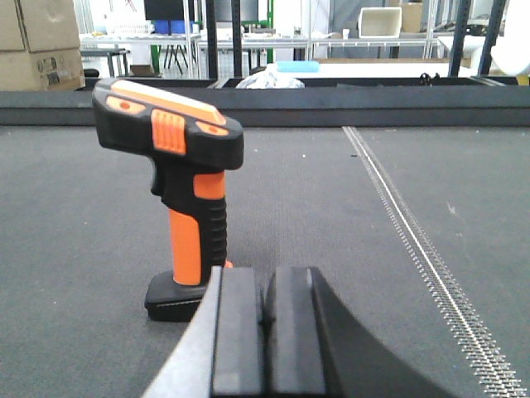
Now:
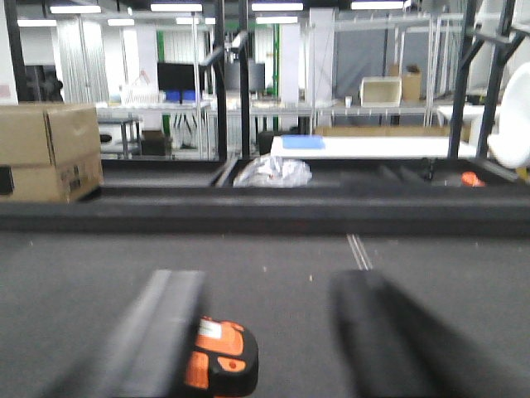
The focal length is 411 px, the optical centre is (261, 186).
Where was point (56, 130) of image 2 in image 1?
[28, 9]
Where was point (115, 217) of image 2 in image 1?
hidden
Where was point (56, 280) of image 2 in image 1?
[34, 158]
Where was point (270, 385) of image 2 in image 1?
[259, 230]
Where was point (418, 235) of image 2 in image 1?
[417, 125]
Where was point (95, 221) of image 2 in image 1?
[76, 112]
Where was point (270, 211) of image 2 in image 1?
[262, 101]
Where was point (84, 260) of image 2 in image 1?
[64, 144]
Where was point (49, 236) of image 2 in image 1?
[27, 127]
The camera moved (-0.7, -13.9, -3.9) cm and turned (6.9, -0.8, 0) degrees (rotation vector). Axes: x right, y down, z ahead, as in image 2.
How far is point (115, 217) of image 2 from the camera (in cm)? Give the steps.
In image 1: hidden, so can't triangulate
Depth by eye ≈ 100.2 cm
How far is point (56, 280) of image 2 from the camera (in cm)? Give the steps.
In image 1: (34, 158)
Lens distortion: small
Without the rotation = (34, 158) rotated by (-6.9, 0.8, 0) degrees = (42, 208)
Disparity in y = 208 - 280 = -72 px
Pixels from centre = 208 - 186 = 22 px
Depth = (focal length · move down - pixels from centre · move ahead) / disparity = (411 · (-13.9) - 22 · (-3.9)) / (-72) = (-5712.9 - (-85.8)) / (-72) = -5627.1 / (-72) = 78.2 cm
